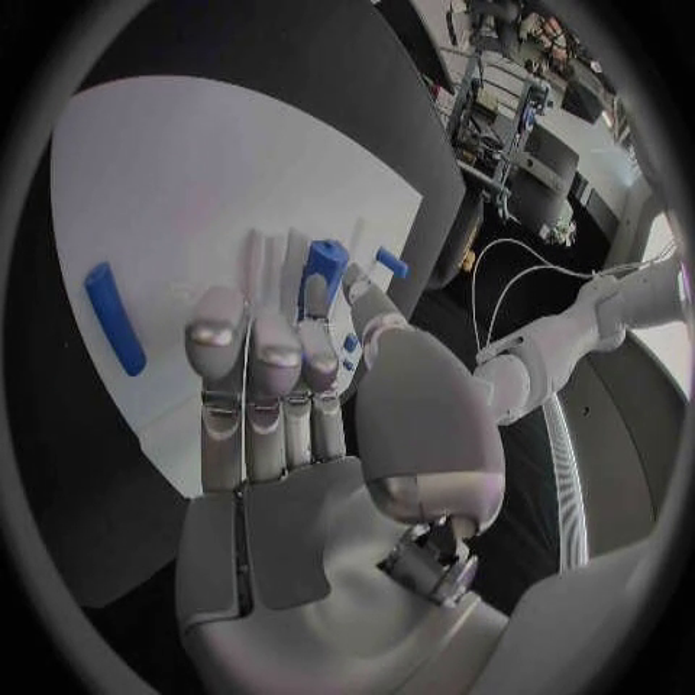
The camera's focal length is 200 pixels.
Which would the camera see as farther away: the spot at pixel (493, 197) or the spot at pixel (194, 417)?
the spot at pixel (493, 197)
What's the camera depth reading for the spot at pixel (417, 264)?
44.6 cm
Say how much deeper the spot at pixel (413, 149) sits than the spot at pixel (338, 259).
5.0 cm
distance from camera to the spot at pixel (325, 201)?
14.1 cm
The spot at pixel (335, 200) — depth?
14.8 cm
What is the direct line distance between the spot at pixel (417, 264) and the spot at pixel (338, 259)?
37.9 cm
